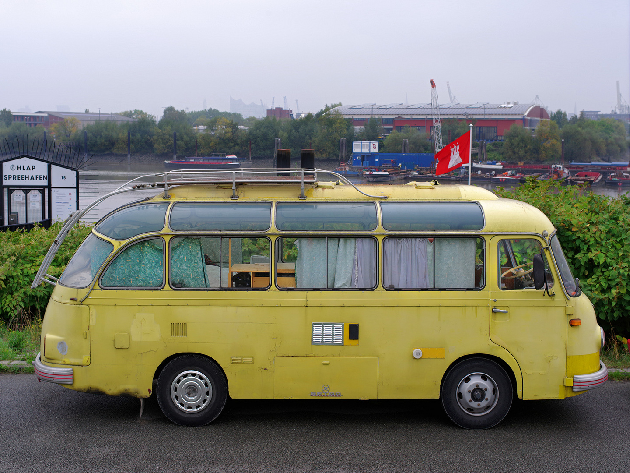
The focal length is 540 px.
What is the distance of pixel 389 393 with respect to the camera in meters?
5.69

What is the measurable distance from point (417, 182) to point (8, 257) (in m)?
6.91

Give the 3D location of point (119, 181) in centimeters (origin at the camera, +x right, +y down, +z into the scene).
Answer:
(-1941, -550, 5319)

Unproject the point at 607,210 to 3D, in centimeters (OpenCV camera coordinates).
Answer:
(459, -42, 841)

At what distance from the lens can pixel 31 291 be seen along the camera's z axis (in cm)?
862

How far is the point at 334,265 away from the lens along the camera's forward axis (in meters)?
5.69

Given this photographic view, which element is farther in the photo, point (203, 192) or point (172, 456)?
point (203, 192)

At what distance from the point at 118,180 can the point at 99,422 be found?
50.9 metres

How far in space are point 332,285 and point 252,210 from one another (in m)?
1.18

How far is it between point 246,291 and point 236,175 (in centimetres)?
158

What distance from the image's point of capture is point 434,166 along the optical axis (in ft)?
133

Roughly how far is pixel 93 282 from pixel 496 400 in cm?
445

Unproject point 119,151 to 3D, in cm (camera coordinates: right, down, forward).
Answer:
(-1434, -620, 3919)

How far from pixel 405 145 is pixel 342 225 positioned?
4049 cm

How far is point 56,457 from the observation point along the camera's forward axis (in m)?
5.09

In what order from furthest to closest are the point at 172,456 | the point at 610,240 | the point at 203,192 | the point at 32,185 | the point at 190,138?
the point at 190,138, the point at 32,185, the point at 610,240, the point at 203,192, the point at 172,456

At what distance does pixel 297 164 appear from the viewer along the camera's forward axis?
29859mm

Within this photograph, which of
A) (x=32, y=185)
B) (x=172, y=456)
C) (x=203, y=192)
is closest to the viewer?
(x=172, y=456)

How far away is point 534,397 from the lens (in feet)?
18.5

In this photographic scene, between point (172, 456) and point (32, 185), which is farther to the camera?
point (32, 185)

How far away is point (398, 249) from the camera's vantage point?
5672mm

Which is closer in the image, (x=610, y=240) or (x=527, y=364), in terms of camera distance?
(x=527, y=364)

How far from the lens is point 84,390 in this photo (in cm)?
570
